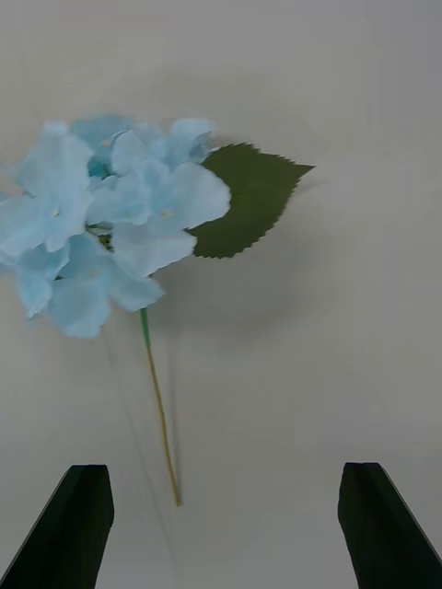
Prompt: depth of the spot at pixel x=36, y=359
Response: 31.3 cm

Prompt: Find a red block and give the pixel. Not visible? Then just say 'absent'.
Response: absent

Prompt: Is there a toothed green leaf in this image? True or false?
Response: true

